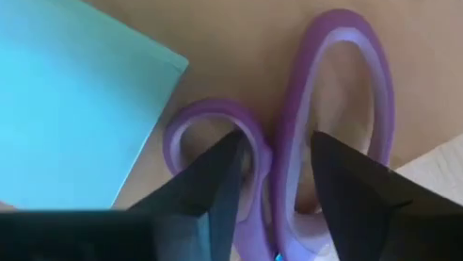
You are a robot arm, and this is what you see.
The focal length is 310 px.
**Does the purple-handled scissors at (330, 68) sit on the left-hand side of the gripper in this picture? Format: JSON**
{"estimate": false}

